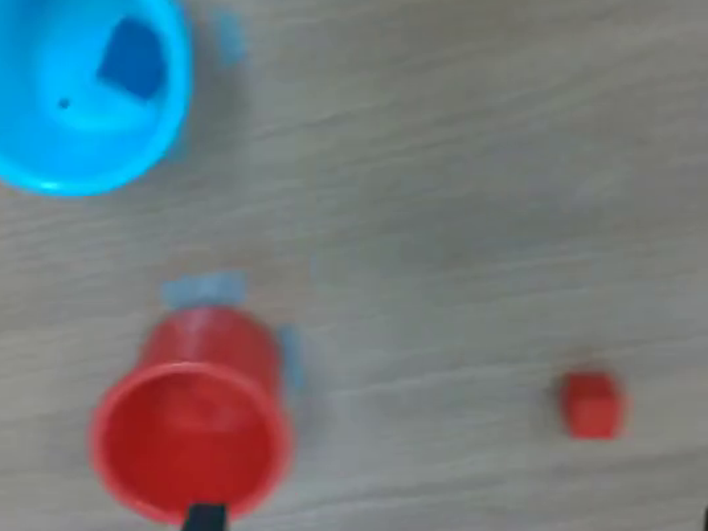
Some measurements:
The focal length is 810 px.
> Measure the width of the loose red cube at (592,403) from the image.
0.039 meters or so.
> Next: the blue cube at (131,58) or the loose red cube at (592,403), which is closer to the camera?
The blue cube.
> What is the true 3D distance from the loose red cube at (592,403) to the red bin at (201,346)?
roughly 0.206 meters
